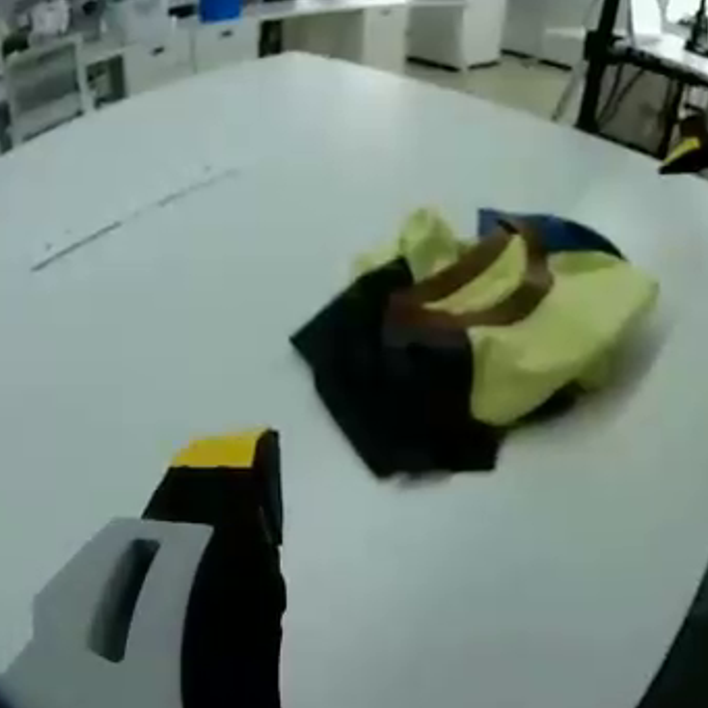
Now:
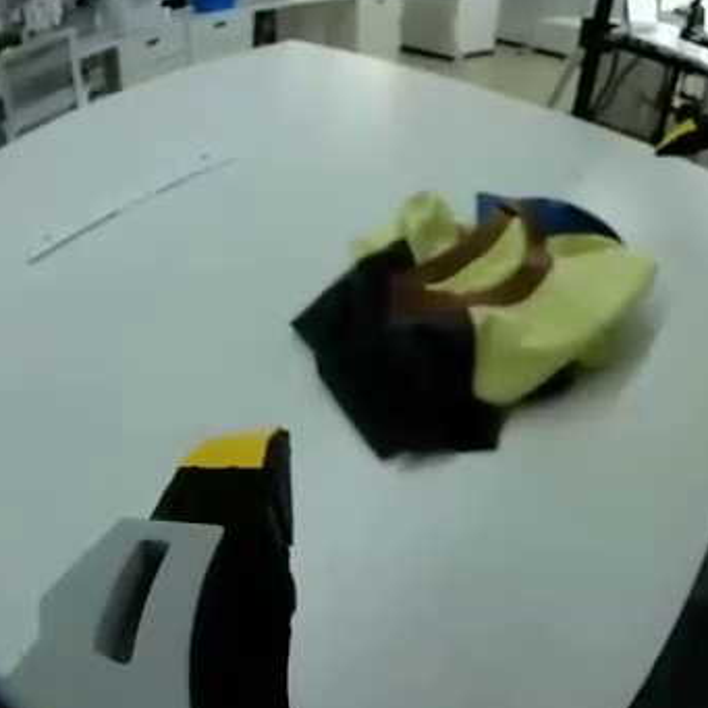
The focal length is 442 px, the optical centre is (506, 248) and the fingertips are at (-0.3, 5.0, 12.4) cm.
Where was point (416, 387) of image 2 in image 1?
[413, 406]
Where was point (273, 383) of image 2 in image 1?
[269, 397]
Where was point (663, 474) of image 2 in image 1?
[662, 494]
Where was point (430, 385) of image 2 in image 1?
[427, 405]
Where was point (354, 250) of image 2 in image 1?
[353, 267]
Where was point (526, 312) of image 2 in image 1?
[525, 332]
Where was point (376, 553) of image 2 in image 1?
[372, 570]
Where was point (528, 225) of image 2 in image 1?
[529, 242]
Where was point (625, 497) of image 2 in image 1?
[624, 517]
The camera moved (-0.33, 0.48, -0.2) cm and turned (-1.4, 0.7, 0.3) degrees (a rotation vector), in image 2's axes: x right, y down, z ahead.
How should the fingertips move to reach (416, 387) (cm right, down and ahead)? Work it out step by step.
Same point in image 1: (413, 406)
Lens distortion: small
With the camera's turn undone = (413, 406) rotated by (1.4, -0.7, -0.3) degrees = (409, 395)
Parallax in y = 395 - 387 = 8 px, too small to triangulate
Depth ≈ 22.2 cm
Right of the camera ≈ -4.7 cm
Down from the camera ≈ 7.3 cm
From the fingertips = (right, down, depth) - fingertips = (-4.7, 7.3, 22.2) - (-0.3, 5.0, 12.4) = (-4.4, 2.3, 9.8) cm
Between the fingers? no
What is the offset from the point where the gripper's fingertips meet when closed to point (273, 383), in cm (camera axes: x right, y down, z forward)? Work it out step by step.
Same point in image 1: (269, 397)
Lens distortion: too large to triangulate
Depth ≈ 23.0 cm
Right of the camera ≈ -14.0 cm
Down from the camera ≈ 8.1 cm
From the fingertips = (right, down, depth) - fingertips = (-14.0, 8.1, 23.0) - (-0.3, 5.0, 12.4) = (-13.7, 3.1, 10.6) cm
Between the fingers? no
